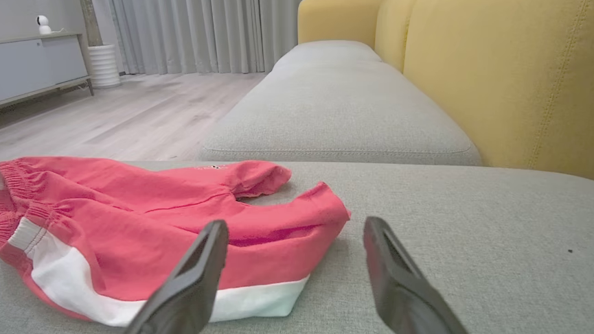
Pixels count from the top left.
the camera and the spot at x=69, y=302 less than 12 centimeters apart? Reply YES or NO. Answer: NO.
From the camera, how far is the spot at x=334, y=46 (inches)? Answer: 84.0 inches.
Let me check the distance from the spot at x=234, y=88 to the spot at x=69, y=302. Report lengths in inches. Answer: 114.9 inches.
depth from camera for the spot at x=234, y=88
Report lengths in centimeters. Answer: 299.6 centimeters.
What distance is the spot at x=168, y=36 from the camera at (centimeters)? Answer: 378.1 centimeters.
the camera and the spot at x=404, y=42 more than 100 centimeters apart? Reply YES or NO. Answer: YES.
